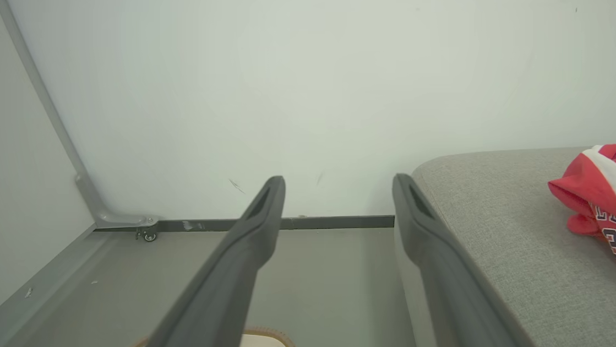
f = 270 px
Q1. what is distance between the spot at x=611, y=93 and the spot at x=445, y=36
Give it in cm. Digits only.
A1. 43

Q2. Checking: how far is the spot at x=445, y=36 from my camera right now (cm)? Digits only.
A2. 59

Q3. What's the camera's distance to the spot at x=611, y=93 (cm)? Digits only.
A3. 58

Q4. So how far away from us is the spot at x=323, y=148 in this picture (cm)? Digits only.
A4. 77

